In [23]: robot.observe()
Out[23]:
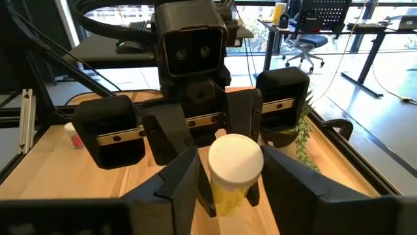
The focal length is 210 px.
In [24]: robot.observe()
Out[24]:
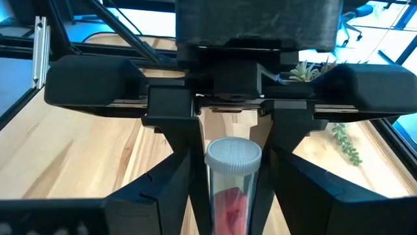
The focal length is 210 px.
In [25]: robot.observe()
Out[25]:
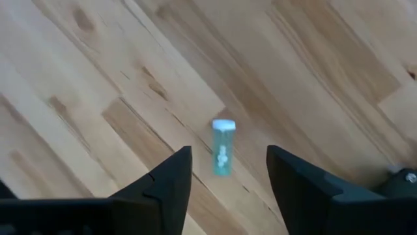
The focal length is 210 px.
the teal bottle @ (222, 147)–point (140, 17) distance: 19.3 cm
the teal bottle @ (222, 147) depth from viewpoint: 26.9 cm
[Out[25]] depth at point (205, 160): 27.7 cm
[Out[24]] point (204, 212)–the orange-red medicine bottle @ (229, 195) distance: 2.8 cm
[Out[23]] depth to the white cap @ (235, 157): 10.1 cm
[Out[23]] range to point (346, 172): 45.4 cm
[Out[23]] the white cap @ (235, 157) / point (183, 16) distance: 10.5 cm
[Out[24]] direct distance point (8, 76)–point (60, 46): 12.4 cm
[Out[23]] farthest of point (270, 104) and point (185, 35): point (270, 104)
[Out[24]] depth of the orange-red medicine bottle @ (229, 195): 10.3 cm
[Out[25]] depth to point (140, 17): 26.2 cm
